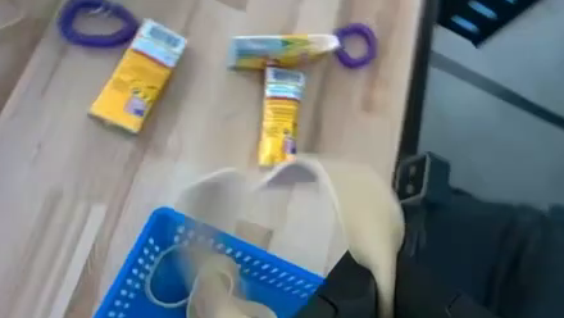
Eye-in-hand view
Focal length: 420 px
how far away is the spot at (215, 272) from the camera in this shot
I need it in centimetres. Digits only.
28.8
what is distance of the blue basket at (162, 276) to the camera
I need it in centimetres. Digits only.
30.7
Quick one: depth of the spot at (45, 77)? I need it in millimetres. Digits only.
336
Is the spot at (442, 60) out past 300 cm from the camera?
Nope.
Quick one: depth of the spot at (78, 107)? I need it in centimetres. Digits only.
33.6
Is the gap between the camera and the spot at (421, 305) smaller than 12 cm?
Yep.
